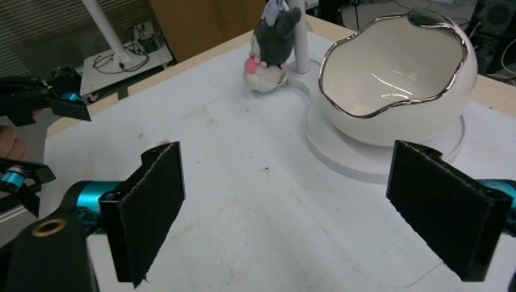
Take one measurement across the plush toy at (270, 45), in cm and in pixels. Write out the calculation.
Physical size ≈ 5.3 cm
Opposite edges: (251, 41), (290, 50)
Size in pixels = √((290 − 251)² + (50 − 41)²) = 40 px
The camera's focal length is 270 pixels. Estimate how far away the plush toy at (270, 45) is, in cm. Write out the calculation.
Distance = focal length × physical size / size in pixels = 270 × 5.3 / 40 = 35.8 cm
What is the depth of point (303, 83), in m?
0.371
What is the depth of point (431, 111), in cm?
20.6
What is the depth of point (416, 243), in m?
0.212
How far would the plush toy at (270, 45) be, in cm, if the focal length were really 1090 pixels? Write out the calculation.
Distance = focal length × physical size / size in pixels = 1090 × 5.3 / 40 = 144.4 cm
